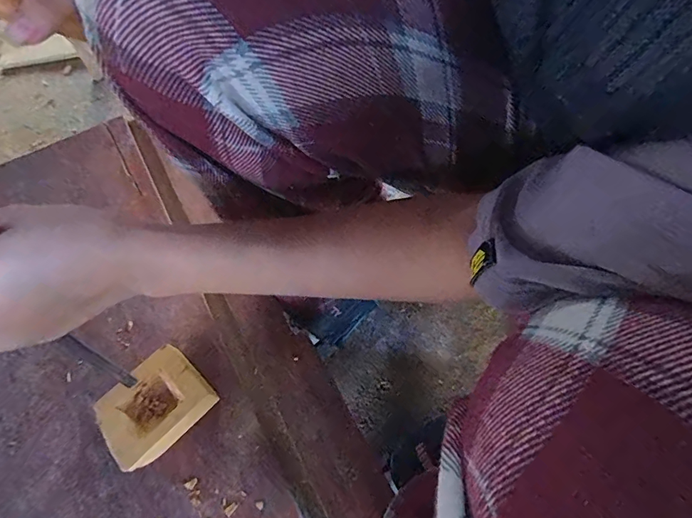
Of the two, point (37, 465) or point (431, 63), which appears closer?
point (431, 63)

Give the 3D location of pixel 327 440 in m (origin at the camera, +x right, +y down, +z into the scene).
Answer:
(-0.016, 0.156, 0.370)

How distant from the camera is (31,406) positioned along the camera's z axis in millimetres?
393

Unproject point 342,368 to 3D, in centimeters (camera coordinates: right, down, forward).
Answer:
(-0.4, 14.5, 56.7)

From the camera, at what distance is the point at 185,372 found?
368mm

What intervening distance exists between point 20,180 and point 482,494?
59.3cm

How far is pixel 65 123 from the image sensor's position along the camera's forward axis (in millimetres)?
819

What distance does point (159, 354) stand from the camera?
0.37 metres

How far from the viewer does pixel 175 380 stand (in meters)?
0.36

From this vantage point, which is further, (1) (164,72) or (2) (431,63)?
(2) (431,63)

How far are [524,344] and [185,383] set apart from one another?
291mm

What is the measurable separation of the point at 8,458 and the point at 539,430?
0.45 meters

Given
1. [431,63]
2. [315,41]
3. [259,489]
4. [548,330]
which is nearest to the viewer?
[548,330]

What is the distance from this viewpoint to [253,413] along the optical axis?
1.242ft

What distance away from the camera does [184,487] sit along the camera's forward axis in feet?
1.16

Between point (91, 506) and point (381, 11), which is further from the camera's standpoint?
point (91, 506)

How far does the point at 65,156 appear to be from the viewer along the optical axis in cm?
52.2

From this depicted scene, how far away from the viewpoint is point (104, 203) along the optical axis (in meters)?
0.49

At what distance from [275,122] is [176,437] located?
0.937ft

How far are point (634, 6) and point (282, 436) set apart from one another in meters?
0.36

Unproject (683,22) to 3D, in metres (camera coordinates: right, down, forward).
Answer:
(0.116, -0.081, 0.147)

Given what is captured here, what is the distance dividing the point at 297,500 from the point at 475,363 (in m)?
0.31

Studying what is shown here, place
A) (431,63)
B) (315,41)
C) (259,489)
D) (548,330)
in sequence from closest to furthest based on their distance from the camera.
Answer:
(548,330), (315,41), (431,63), (259,489)
